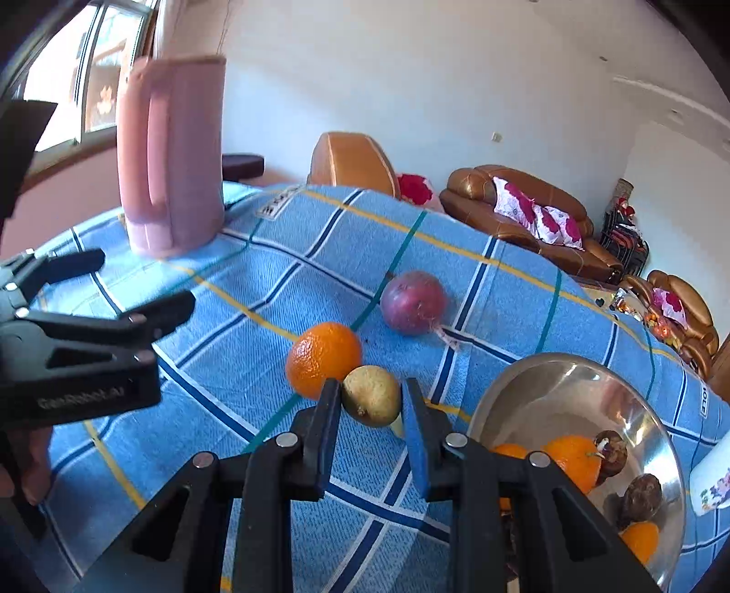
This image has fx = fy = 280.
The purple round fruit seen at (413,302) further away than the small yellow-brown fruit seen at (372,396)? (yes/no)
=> Yes
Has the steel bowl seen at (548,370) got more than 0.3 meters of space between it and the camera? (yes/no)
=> No
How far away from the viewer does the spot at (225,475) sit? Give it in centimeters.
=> 6 centimeters
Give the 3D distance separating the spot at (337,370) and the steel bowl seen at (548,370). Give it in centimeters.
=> 16 centimeters
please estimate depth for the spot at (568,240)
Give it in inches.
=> 83 inches
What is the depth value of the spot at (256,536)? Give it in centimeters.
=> 4 centimeters
